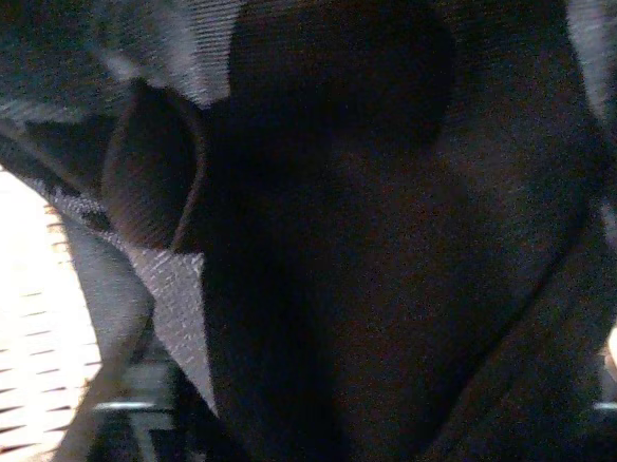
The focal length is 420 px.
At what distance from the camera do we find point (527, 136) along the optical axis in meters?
0.090

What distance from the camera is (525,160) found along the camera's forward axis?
0.089 metres

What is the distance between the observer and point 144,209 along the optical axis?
2.94 inches

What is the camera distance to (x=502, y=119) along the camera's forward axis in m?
0.091

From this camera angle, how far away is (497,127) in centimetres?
9.1

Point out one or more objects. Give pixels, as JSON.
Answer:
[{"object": "black garment", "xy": [382, 257]}, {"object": "cream-white wicker basket", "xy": [7, 372]}]

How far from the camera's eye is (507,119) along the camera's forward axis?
0.091 metres
